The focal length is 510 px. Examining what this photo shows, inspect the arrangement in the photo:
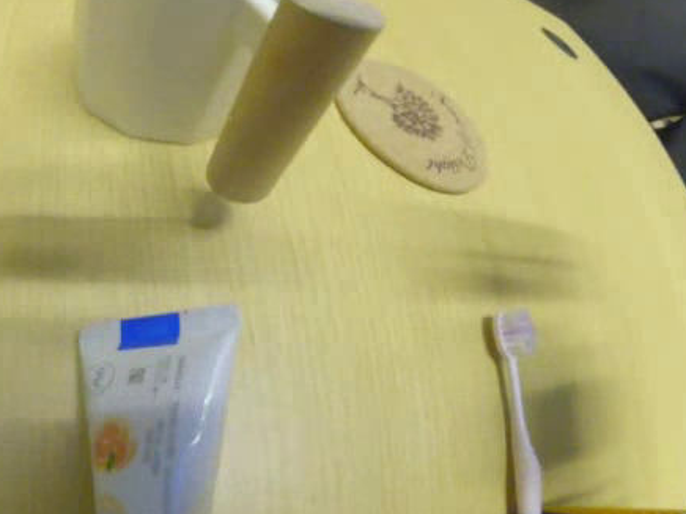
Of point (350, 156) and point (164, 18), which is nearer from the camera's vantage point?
point (164, 18)

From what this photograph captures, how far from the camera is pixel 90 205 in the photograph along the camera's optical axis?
16.1 cm

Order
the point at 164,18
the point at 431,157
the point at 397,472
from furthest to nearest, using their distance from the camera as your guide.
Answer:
1. the point at 431,157
2. the point at 397,472
3. the point at 164,18

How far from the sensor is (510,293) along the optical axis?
0.252 m

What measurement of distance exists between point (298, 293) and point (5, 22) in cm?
20.1

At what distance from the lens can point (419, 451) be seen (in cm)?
18.5

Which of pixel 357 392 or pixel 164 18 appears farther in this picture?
pixel 357 392

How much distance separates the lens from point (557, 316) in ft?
0.883

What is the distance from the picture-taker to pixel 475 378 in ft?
0.708

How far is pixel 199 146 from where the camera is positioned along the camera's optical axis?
0.638ft

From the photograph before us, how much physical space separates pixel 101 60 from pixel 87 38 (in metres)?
0.011

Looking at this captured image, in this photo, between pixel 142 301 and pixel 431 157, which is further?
pixel 431 157

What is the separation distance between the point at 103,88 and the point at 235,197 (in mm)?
67

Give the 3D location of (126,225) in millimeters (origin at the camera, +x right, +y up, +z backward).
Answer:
(-74, 14, -164)

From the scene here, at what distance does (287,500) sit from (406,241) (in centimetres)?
13.3

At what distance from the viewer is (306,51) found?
102mm

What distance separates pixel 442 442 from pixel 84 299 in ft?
0.498

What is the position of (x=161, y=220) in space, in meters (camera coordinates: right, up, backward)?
(-0.063, 0.016, -0.172)

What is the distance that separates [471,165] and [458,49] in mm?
145

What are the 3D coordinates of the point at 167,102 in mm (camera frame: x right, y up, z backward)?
(-55, 63, -162)

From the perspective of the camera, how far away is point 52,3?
0.200 meters

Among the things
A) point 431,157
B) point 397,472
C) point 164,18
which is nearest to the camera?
point 164,18

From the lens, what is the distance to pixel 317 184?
215 mm
